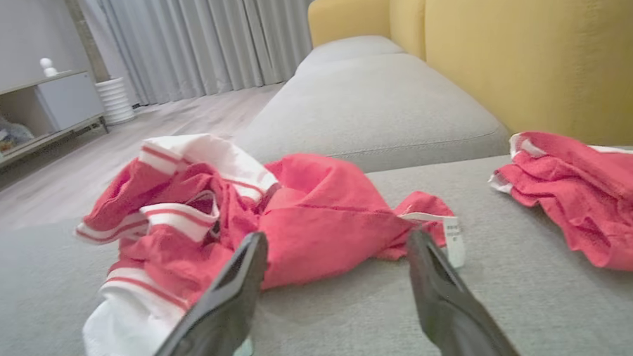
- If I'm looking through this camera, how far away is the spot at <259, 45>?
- about 357 centimeters
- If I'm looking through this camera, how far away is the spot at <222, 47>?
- about 360 centimeters
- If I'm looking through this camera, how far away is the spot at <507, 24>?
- about 65 centimeters
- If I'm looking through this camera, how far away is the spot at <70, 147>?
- about 270 centimeters
